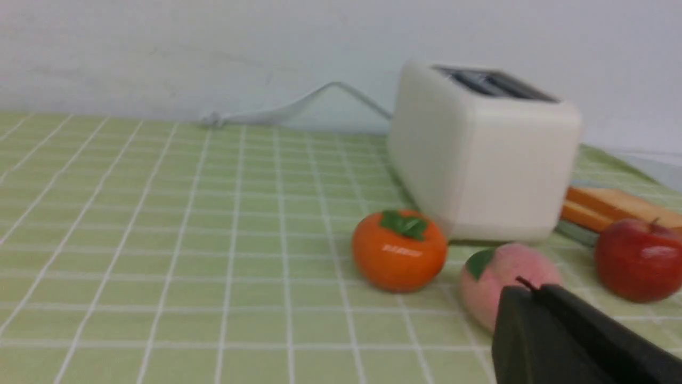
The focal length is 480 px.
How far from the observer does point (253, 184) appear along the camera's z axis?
1.862 ft

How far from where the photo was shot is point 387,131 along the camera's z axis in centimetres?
83.7

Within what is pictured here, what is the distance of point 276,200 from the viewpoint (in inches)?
21.15

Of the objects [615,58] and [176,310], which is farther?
[615,58]

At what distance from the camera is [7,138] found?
589 millimetres

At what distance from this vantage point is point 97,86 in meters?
0.746

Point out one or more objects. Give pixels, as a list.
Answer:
- peach [506, 280]

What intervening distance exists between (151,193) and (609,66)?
76.6cm

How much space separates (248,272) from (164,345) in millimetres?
100

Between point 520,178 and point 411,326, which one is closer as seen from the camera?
point 411,326

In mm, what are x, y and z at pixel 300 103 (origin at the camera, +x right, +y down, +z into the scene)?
(-71, -156, 797)

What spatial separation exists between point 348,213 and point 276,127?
11.50 inches

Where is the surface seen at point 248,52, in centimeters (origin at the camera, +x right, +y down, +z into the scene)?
(-14.8, -22.6, 75.0)

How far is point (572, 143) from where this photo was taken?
0.452 m

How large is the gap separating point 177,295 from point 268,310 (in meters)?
0.072

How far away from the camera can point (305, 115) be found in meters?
0.807

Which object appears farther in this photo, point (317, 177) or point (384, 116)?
point (384, 116)

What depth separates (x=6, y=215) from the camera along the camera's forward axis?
0.442 m
